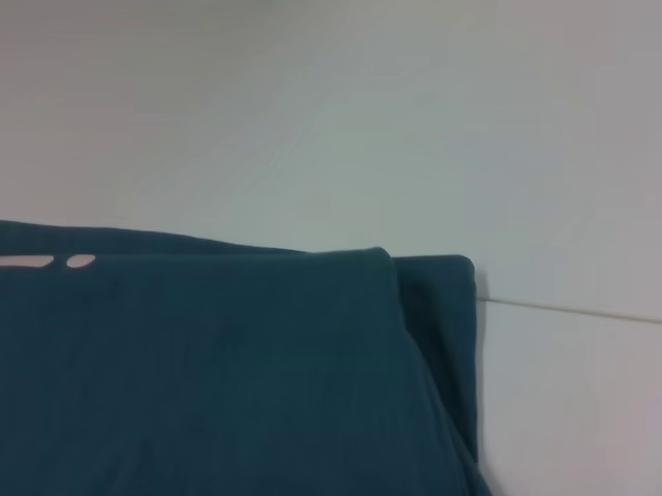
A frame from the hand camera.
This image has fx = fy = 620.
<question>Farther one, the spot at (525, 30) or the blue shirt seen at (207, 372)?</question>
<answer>the spot at (525, 30)</answer>
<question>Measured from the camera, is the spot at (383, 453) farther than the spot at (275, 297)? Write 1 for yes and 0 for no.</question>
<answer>0</answer>
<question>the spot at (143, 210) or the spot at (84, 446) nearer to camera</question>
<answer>the spot at (84, 446)</answer>
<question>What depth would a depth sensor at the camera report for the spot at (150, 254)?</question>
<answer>35.2cm</answer>
